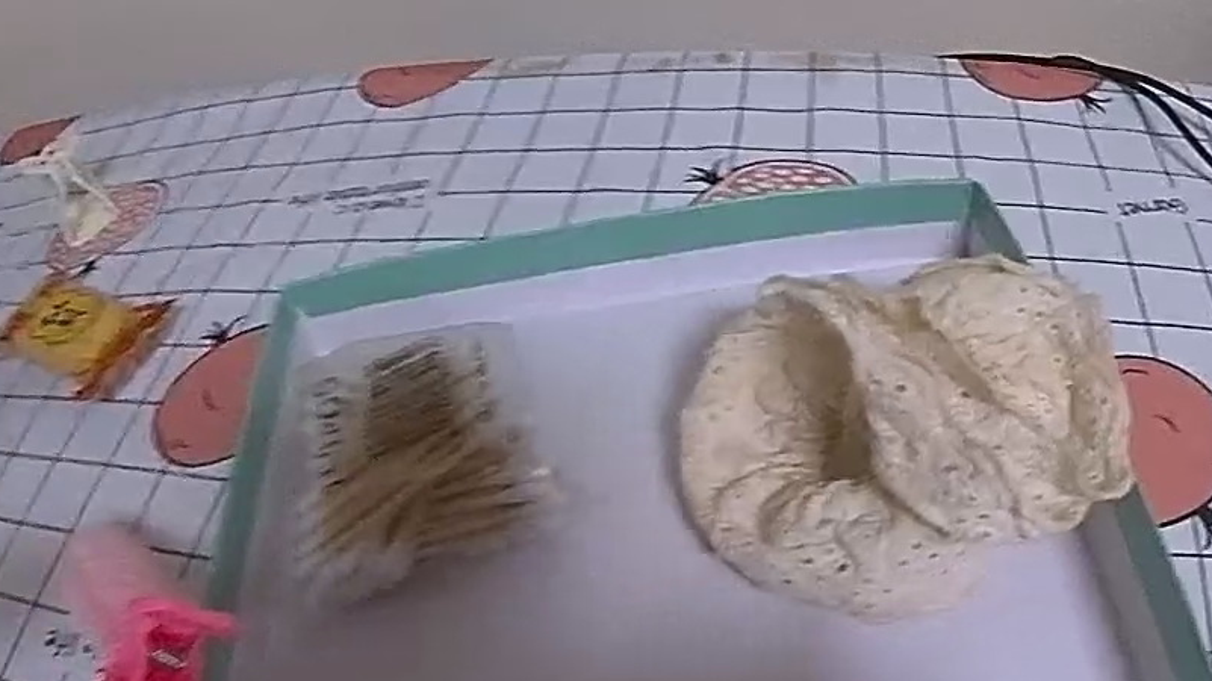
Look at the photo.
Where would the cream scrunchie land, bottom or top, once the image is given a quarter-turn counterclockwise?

top

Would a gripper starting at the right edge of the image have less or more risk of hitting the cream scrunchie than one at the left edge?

more

